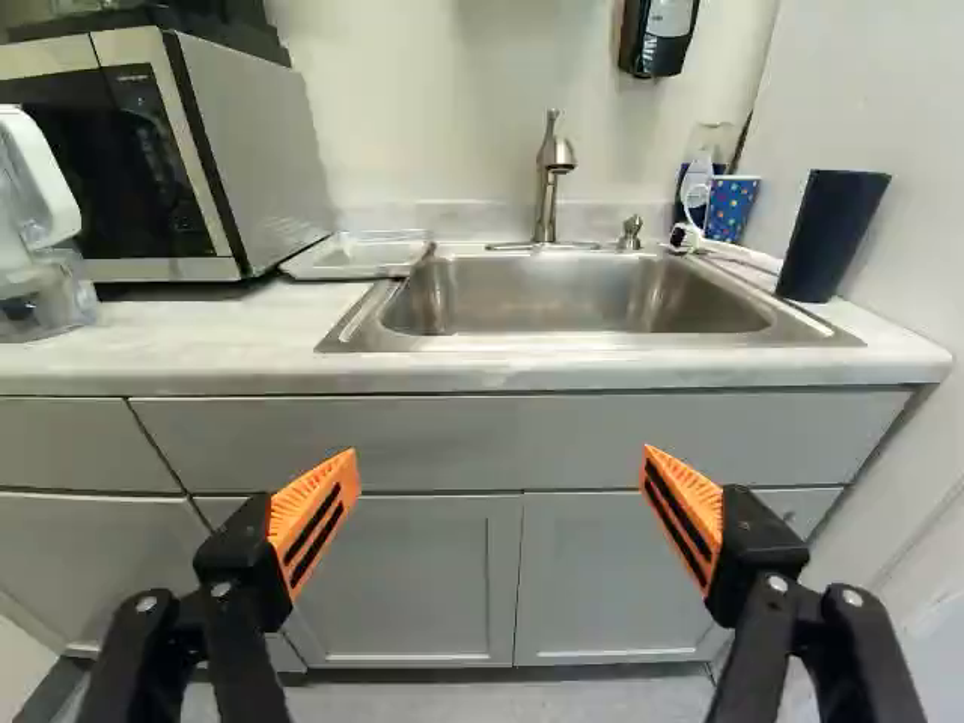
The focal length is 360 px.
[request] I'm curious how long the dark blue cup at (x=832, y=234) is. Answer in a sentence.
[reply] The overall length of the dark blue cup at (x=832, y=234) works out to 0.166 m.
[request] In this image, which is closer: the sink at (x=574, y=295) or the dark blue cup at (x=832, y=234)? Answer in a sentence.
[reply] Comparing how far the sink at (x=574, y=295) and the dark blue cup at (x=832, y=234) are from the camera, the nearer is the dark blue cup.
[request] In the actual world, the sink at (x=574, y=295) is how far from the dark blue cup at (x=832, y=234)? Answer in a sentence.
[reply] The distance from the sink at (x=574, y=295) to the dark blue cup at (x=832, y=234) is 0.435 m.
